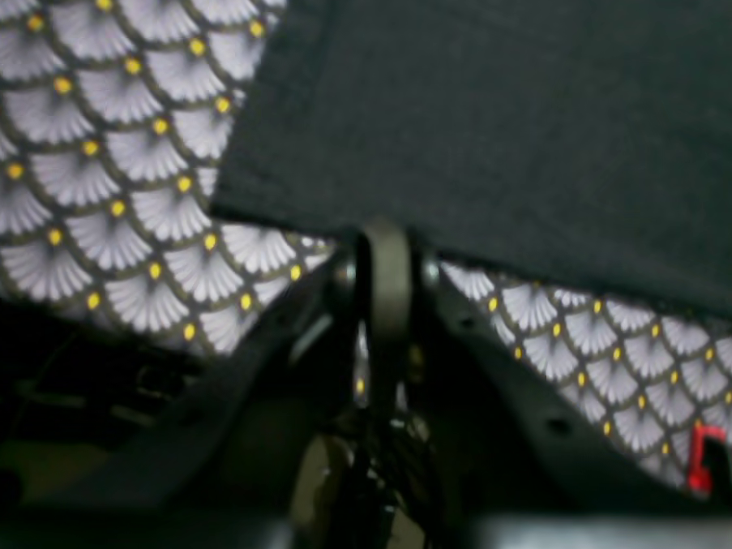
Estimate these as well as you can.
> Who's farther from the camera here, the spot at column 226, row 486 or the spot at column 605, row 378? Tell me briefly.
The spot at column 605, row 378 lies farther out.
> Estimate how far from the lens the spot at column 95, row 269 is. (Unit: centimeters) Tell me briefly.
I'd estimate 18.3 cm.
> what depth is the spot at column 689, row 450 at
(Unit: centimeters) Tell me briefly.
Its depth is about 23.9 cm.
